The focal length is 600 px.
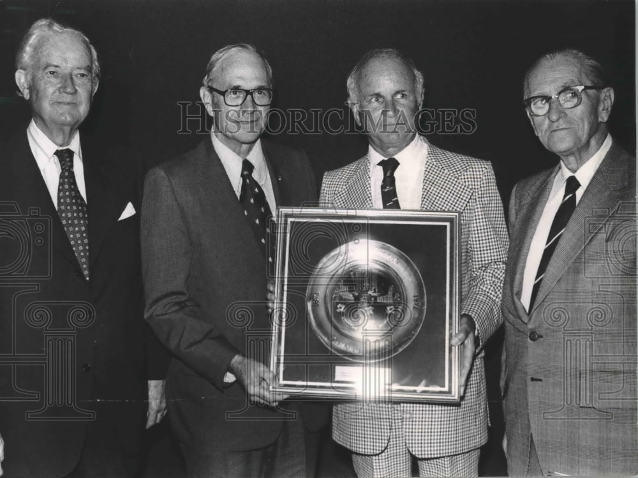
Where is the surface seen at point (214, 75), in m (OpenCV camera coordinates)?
(-0.39, -0.60, 2.24)

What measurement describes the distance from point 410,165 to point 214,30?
0.94 m

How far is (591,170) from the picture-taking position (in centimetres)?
211

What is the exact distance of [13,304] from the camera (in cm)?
228

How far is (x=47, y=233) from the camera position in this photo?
7.30 ft

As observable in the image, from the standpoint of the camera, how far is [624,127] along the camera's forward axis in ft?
7.57

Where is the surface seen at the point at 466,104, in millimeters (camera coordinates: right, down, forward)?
(590, -538, 2426)

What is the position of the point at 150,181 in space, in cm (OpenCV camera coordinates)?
(-61, -21, 219)

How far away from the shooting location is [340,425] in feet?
6.95

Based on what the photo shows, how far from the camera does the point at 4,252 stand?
7.54ft

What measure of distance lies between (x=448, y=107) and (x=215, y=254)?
109 cm

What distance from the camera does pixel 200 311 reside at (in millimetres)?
2123

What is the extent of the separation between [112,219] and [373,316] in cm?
101

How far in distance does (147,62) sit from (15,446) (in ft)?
5.08

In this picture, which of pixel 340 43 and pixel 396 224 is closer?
pixel 396 224

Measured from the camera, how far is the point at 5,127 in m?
2.25

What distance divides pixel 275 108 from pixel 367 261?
29.6 inches

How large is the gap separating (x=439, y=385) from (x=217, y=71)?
4.47 feet

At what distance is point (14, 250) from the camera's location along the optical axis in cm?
229

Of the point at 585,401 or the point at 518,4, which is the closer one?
the point at 585,401
